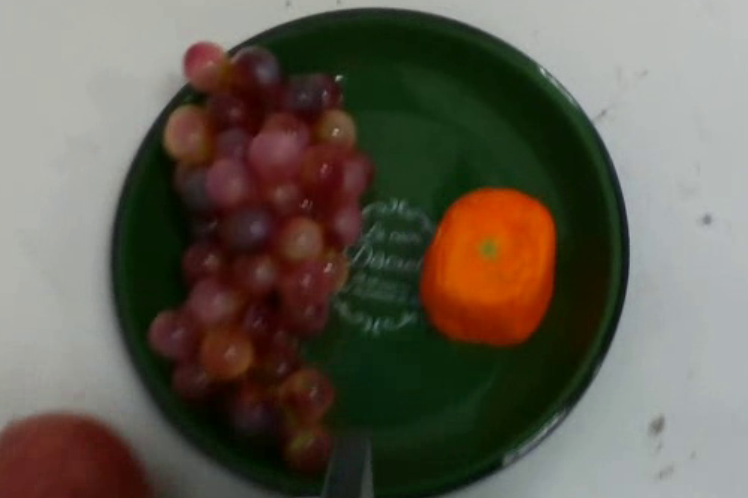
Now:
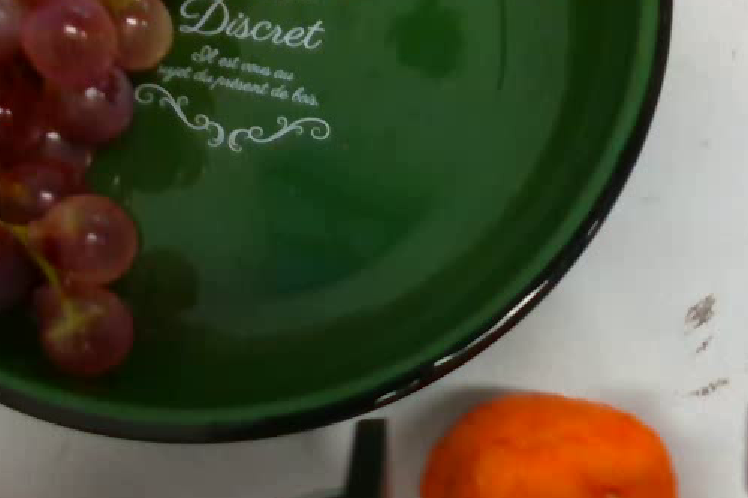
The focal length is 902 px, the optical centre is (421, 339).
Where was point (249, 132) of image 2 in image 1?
[384, 322]
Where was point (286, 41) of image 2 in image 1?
[405, 267]
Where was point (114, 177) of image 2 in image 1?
[306, 351]
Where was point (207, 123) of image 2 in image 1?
[361, 318]
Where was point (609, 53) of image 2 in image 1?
[598, 278]
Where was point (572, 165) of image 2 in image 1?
[578, 343]
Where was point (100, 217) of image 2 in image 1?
[316, 380]
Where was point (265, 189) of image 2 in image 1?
[395, 356]
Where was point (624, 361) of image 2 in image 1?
[613, 457]
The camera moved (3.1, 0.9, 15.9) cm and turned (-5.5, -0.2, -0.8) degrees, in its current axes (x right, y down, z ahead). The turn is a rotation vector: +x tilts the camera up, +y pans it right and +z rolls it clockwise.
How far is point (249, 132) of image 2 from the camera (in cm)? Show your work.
In image 1: (384, 322)
Lens distortion: small
Corrected for the turn = (384, 322) rotated by (5.5, 0.2, 0.8) degrees = (388, 234)
Shift in x = 388 - 249 = 139 px
Pixels from centre = 388 - 421 = -33 px
Depth = (focal length * move right - pixels from centre * move ahead) / shift = (902 * 3.1 - (-33) * 15.9) / 139 = (2796.2 - (-524.7)) / 139 = 3320.9 / 139 = 23.9 cm
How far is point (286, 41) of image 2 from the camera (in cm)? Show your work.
In image 1: (405, 267)
Lens distortion: small
Corrected for the turn = (405, 267) rotated by (5.5, 0.2, 0.8) degrees = (410, 179)
Shift in y = 179 - 41 = 138 px
Pixels from centre = 179 - 339 = -160 px
Depth = (focal length * move down - pixels from centre * move ahead) / shift = (902 * 0.9 - (-160) * 15.9) / 138 = (811.8 - (-2544)) / 138 = 3355.8 / 138 = 24.3 cm
